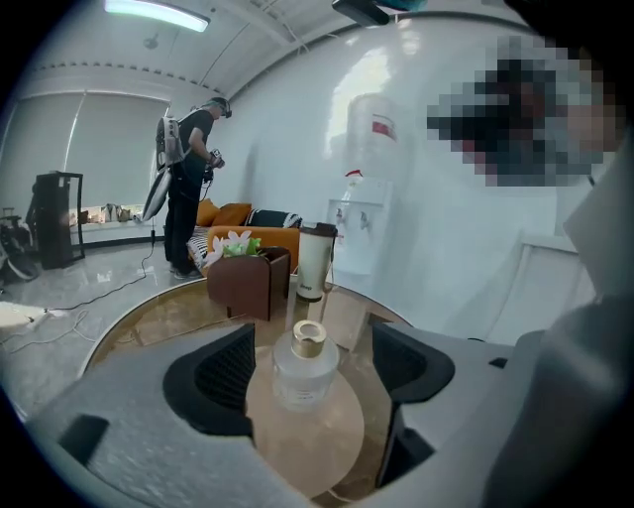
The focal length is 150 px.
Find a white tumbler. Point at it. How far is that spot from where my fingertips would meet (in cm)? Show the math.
Where the fingertips would meet: pixel (327, 321), depth ≈ 11.0 cm
White tumbler: pixel (318, 237), depth ≈ 30.8 cm
Forward = object depth − fingertip depth = 30.8 − 11.0 = 19.8 cm
Right of the fingertips ≈ -0.6 cm
Down from the fingertips ≈ -8.7 cm
Straight-line distance = √(forward² + right² + down²) = √(19.8² + (-0.6)² + (-8.7)²) = 21.6 cm
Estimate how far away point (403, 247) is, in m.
0.793
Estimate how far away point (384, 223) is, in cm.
56.3
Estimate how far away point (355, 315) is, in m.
0.360
